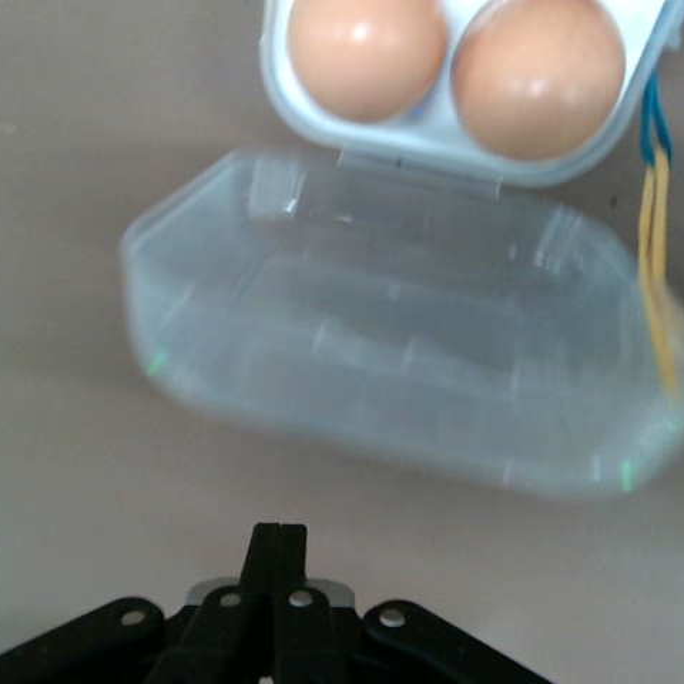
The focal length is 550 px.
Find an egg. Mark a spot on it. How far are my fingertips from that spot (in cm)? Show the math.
Where the fingertips would meet: at (279, 557), depth ≈ 16.4 cm
Egg: at (368, 57), depth ≈ 14.1 cm
Forward = object depth - fingertip depth = 14.1 - 16.4 = -2.3 cm
Right of the fingertips ≈ 2.4 cm
Down from the fingertips ≈ -13.7 cm
Total distance = √(forward² + right² + down²) = √((-2.3)² + 2.4² + (-13.7)²) = 14.1 cm
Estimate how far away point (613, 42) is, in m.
0.135
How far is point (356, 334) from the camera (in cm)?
23.7
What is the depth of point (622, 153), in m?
0.182
